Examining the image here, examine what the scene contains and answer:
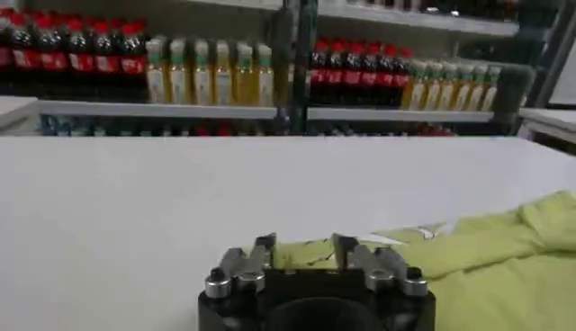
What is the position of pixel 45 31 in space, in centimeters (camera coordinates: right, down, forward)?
(-70.2, -39.6, 85.1)

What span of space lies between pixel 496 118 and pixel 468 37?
1.548 feet

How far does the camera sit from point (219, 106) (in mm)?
1024

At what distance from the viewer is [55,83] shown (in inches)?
35.66

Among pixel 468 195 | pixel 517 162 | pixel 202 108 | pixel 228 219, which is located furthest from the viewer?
pixel 202 108

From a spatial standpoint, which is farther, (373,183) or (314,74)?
(314,74)

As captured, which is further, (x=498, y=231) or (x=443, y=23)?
(x=443, y=23)

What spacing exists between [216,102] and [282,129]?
0.248 meters

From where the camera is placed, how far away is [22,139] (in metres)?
0.469

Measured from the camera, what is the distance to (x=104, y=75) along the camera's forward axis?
0.922 meters

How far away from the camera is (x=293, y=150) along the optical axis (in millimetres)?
536

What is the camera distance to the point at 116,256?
263 millimetres

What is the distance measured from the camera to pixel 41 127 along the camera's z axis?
1.076 meters

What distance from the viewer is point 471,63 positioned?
51.28 inches

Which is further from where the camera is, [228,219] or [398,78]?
[398,78]

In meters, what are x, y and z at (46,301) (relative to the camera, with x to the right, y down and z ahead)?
(-0.178, 0.097, 0.217)

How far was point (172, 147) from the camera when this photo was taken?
0.500 meters

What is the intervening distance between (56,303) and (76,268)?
0.116 ft

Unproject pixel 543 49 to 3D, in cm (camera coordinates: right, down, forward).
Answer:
(97.1, -45.6, 112.7)

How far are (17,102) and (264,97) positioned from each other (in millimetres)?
664

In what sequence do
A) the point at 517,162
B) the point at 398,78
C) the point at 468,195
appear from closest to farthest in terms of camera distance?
the point at 468,195
the point at 517,162
the point at 398,78

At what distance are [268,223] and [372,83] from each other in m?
0.963

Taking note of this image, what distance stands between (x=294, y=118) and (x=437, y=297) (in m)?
0.822
